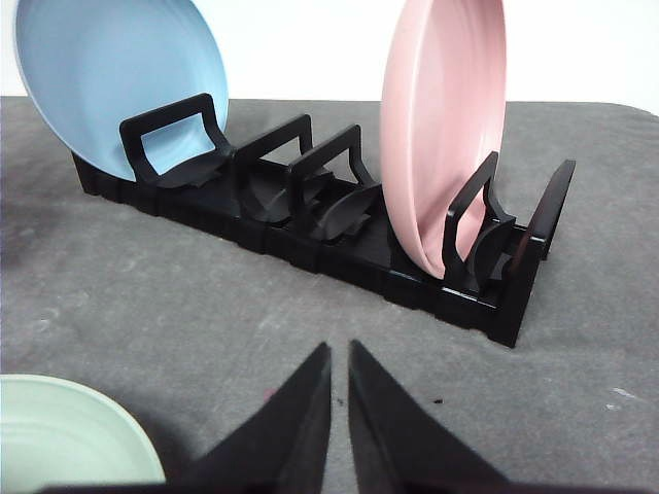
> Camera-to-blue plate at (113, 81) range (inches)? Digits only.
16.4
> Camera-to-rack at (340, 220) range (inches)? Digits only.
14.4
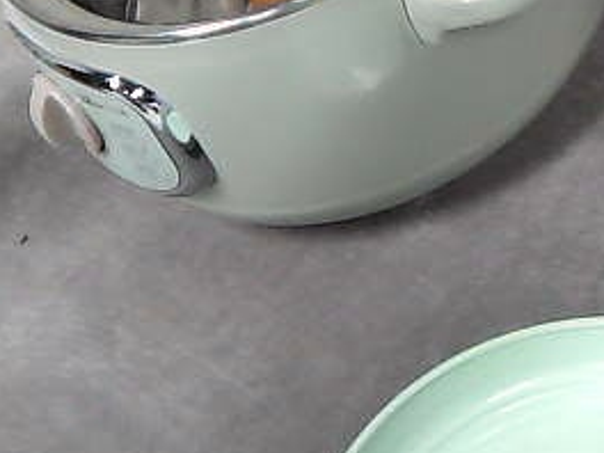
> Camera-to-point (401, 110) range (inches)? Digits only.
14.4
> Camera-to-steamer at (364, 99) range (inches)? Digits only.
14.1
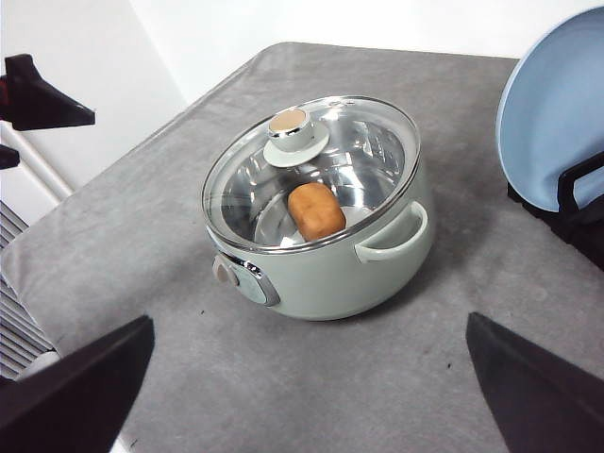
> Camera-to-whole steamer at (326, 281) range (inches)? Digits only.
15.7
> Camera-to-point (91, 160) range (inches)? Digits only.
57.4
